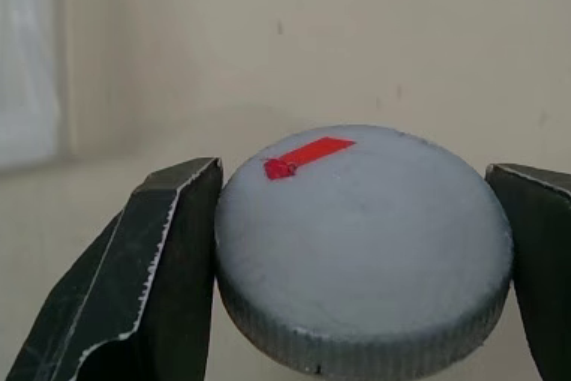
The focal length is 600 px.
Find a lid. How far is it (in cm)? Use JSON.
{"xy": [360, 251], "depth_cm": 8.3}
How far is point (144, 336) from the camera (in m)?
0.060
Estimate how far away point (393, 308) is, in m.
0.076
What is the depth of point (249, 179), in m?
0.096
